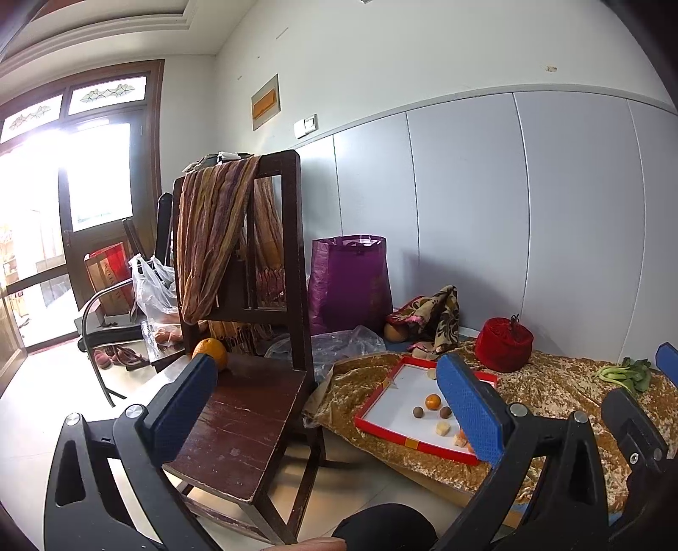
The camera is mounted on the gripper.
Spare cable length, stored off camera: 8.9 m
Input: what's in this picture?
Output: A room seen past black gripper arms with blue pads, with a dark wooden chair holding an orange fruit and a low table with a red-edged tray of small round items.
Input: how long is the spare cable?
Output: The spare cable is 8.9 m long.
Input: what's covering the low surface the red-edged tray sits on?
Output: A shiny gold-brown patterned cloth
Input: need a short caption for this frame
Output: Robot grippers by a wooden chair
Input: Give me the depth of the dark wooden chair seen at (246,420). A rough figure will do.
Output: roughly 0.4 meters
